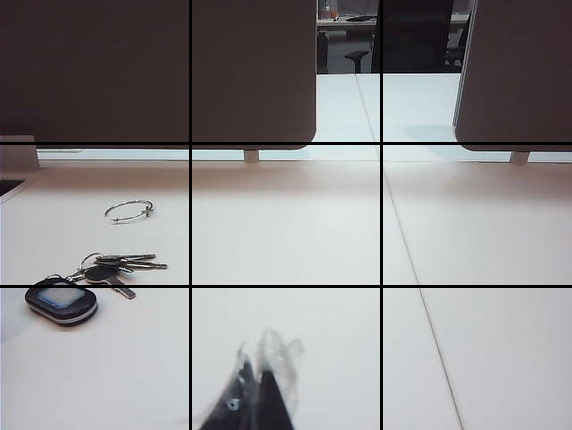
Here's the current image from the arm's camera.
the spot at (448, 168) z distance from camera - 0.594 metres
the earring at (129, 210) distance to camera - 0.500 metres
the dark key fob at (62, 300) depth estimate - 0.337 metres
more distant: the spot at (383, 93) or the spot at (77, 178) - the spot at (383, 93)
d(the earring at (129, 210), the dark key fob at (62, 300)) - 0.180 metres
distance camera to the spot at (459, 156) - 0.632 metres
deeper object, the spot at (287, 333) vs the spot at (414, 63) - the spot at (414, 63)
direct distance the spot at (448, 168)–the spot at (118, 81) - 0.482 metres
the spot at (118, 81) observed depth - 0.561 metres
